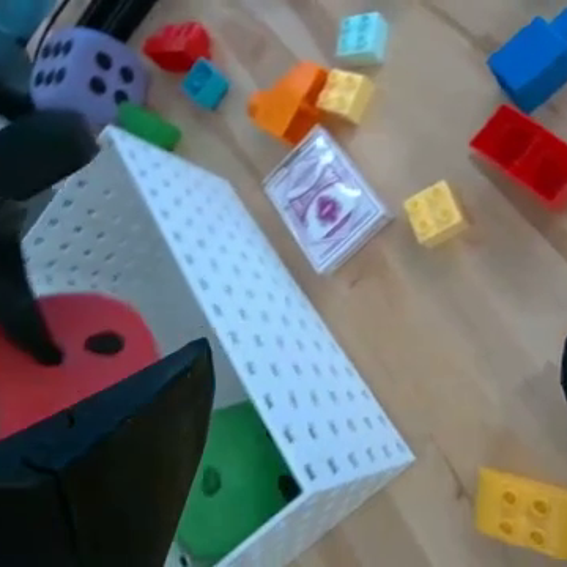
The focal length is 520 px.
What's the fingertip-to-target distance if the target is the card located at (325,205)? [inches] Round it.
11

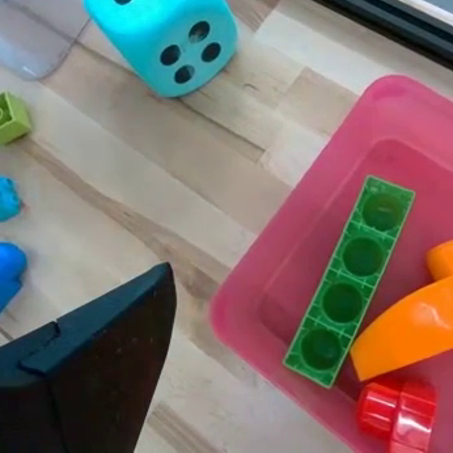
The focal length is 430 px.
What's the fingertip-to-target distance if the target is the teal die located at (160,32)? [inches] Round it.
9

